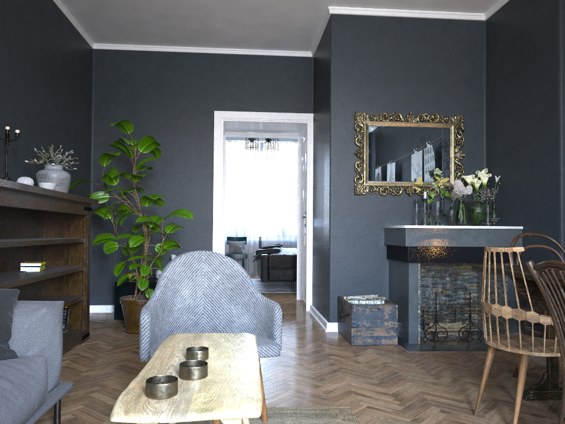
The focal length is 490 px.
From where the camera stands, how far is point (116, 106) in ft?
18.1

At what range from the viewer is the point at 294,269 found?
7386mm

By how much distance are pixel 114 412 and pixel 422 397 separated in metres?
2.12

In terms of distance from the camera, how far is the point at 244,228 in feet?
33.1

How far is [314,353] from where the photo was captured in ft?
12.1

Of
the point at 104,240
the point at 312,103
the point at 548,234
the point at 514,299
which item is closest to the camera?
the point at 548,234

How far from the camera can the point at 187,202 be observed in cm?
555

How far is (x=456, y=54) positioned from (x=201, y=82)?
274 centimetres

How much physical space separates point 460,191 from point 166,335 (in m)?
2.96

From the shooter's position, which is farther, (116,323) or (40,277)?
(116,323)

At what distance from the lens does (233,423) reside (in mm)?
1022

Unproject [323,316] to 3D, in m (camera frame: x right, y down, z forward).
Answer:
(0.40, 0.95, 4.81)

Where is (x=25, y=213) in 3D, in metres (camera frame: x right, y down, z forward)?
(-1.96, -0.04, 3.73)

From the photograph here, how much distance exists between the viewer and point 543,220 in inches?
148

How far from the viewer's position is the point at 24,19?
377cm

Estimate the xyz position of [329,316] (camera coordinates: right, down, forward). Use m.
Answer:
(0.43, 0.89, 4.51)

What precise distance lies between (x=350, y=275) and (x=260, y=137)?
9.11 ft

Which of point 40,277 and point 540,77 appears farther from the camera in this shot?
point 540,77

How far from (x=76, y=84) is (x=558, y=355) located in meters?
4.77

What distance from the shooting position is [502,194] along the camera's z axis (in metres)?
4.35

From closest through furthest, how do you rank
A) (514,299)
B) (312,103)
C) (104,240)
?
(514,299) < (104,240) < (312,103)

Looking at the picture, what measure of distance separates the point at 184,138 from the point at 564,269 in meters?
4.54

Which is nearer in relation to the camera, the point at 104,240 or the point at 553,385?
the point at 553,385
